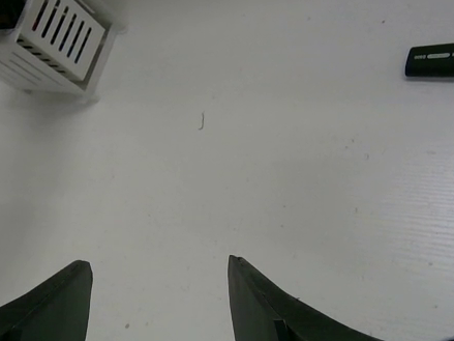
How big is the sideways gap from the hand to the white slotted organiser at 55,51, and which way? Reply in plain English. Approximately 5.2 inches to the left.
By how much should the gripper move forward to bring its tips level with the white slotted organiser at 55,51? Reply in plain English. 14.6 inches.
